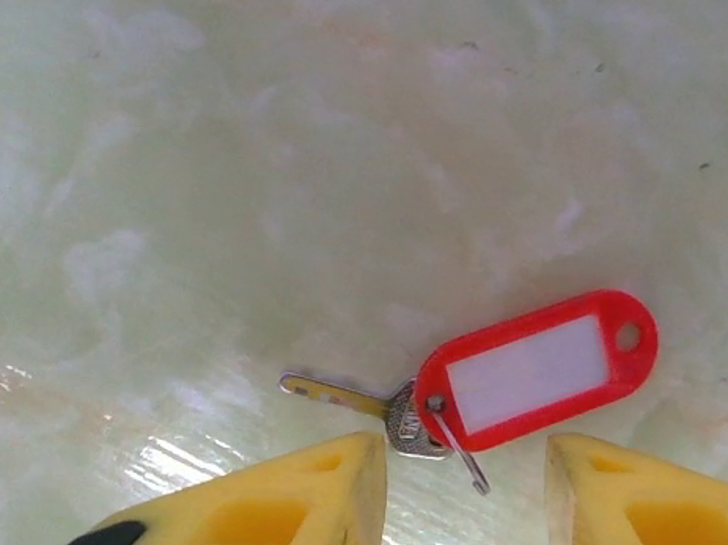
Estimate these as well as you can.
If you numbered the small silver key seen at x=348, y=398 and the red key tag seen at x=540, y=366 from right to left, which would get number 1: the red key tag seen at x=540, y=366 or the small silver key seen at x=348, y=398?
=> the red key tag
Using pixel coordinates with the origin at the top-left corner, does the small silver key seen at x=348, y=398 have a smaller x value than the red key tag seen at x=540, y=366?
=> yes
